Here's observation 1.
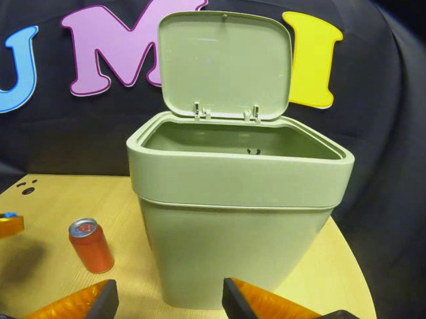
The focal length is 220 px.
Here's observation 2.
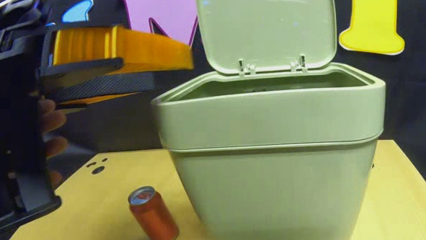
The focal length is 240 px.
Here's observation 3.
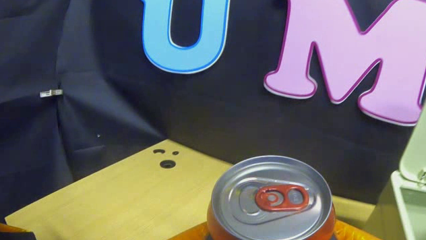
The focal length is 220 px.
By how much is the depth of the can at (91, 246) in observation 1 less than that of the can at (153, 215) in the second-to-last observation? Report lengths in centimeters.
7.6cm
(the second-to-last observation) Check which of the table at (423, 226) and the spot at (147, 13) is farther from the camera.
the spot at (147, 13)
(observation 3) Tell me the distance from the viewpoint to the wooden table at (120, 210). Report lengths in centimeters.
48.4cm
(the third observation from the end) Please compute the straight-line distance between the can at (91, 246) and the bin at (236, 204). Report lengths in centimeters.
26.9cm
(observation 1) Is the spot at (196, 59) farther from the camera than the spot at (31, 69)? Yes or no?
no
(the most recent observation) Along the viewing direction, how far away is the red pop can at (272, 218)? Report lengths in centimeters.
7.8cm
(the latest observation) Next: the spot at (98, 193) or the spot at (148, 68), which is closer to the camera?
the spot at (98, 193)
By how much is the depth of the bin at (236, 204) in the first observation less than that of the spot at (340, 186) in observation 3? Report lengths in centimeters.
34.3cm
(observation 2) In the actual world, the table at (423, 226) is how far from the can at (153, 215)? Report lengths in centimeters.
46.3cm
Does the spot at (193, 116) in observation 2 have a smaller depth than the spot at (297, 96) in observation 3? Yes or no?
yes
